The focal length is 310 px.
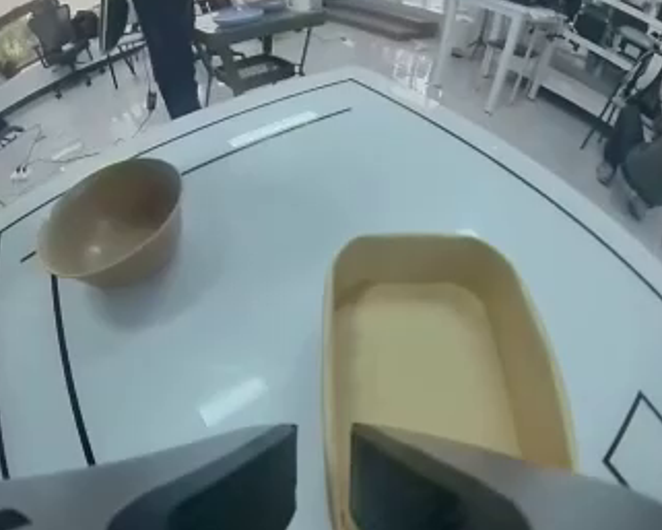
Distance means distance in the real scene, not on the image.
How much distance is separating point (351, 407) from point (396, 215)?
160 mm

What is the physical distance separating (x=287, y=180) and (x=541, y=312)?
0.240m

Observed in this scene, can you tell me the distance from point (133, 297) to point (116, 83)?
3.731 metres

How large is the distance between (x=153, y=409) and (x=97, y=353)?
2.45 inches

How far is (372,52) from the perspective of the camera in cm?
272.5

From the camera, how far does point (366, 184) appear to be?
0.921 ft

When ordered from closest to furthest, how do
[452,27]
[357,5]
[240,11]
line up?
[240,11] → [452,27] → [357,5]

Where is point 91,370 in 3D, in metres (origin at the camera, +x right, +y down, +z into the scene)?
(-0.163, 0.072, 0.174)

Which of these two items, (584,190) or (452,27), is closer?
(584,190)

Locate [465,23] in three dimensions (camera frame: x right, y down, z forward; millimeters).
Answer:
(1346, -2411, 2533)

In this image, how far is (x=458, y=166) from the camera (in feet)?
0.979

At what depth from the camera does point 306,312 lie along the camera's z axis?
0.682ft

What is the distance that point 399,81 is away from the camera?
2.298m

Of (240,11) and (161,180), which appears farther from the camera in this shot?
(240,11)

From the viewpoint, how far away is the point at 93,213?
21.9 cm

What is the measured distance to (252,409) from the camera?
17.0 centimetres

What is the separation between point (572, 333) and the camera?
0.193 meters

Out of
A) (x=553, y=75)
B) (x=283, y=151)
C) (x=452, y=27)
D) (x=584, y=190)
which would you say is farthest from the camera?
(x=553, y=75)

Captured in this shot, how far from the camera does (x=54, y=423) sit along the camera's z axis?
0.149 meters

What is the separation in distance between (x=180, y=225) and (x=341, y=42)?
3607 mm

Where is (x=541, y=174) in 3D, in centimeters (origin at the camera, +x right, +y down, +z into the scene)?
(22.7, -9.9, 29.5)

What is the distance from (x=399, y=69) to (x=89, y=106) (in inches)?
115.34

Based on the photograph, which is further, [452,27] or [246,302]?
[452,27]
